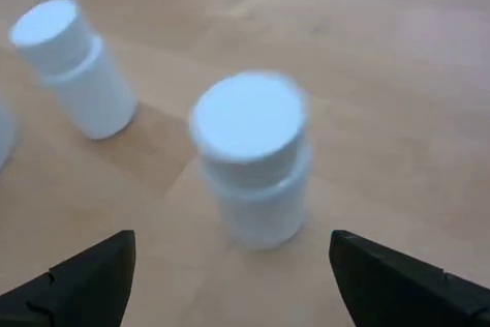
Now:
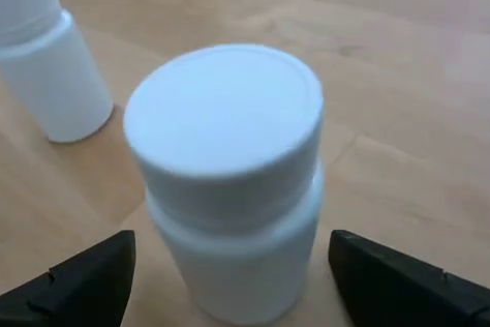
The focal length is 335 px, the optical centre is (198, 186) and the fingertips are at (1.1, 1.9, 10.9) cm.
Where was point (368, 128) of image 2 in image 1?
[337, 96]
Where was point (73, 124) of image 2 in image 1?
[107, 124]
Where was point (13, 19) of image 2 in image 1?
[61, 55]
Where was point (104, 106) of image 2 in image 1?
[131, 105]
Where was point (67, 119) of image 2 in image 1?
[102, 121]
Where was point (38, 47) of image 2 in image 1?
[81, 72]
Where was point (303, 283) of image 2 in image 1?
[302, 217]
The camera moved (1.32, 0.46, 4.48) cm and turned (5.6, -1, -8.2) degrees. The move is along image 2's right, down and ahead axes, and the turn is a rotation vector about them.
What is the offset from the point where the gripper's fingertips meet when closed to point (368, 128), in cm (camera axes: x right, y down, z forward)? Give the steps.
In image 1: (337, 96)
Lens distortion: small
Corrected for the turn = (337, 96) rotated by (-5.6, 1, 8.2) degrees = (350, 150)
Parallax in y = 150 - 128 = 22 px
Pixels from centre = 150 - 186 = -36 px
Depth = (focal length * move down - pixels from centre * move ahead) / parallax = (335 * 0.46 - (-36) * 4.48) / 22 = (154.1 - (-161.28)) / 22 = 315.38 / 22 = 14.3 cm
Right of the camera = (x - centre x) * depth / focal length = (368 - 198) * 14.3 / 335 = 7.3 cm
Down from the camera = (y - centre y) * depth / focal length = (128 - 186) * 14.3 / 335 = -2.5 cm
From the fingertips = (right, down, depth) - fingertips = (7.3, -2.5, 14.3) - (1.1, 1.9, 10.9) = (6.2, -4.4, 3.4) cm
If I closed now, would that point be between the fingertips? no
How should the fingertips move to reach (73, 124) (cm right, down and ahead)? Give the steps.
In image 1: (107, 124)
Lens distortion: small
Corrected for the turn = (107, 124) rotated by (-5.6, 1, 8.2) degrees = (122, 146)
Parallax in x = 122 - 73 = 49 px
Pixels from centre = 122 - 198 = -76 px
Depth = (focal length * move right - pixels from centre * move ahead) / parallax = (335 * 1.32 - (-76) * 4.48) / 49 = (442.2 - (-340.48)) / 49 = 782.68 / 49 = 16.0 cm
Right of the camera = (x - centre x) * depth / focal length = (73 - 198) * 16.0 / 335 = -6.0 cm
Down from the camera = (y - centre y) * depth / focal length = (124 - 186) * 16.0 / 335 = -3.0 cm
From the fingertips = (right, down, depth) - fingertips = (-6.0, -3.0, 16.0) - (1.1, 1.9, 10.9) = (-7.1, -4.9, 5.1) cm
If I closed now, would that point be between the fingertips? no
